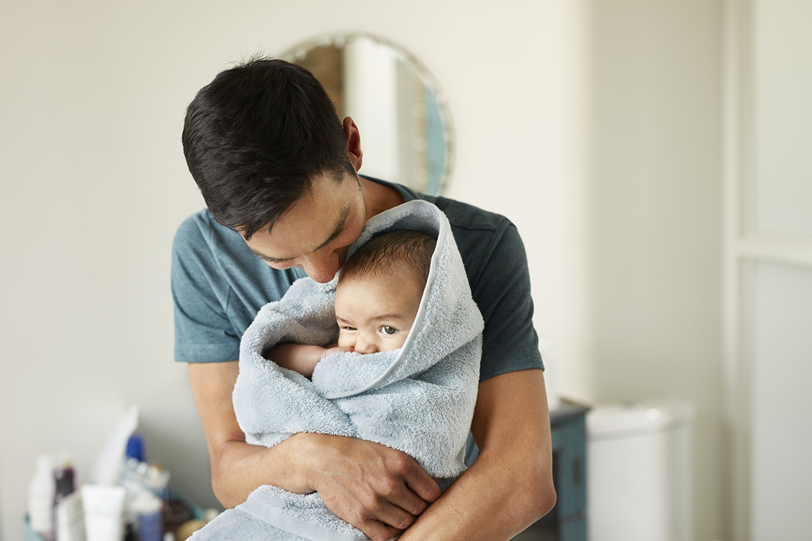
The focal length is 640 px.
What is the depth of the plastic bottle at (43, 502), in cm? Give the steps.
Edge pixels: (47, 454), (43, 537)
True size ~ 21.3 cm
Size in the image = sqrt((47 - 43)**2 + (537 - 454)**2) = 83 px
Depth = focal length * true size / size in the image = 640 * 21.3 / 83 = 164.2 cm
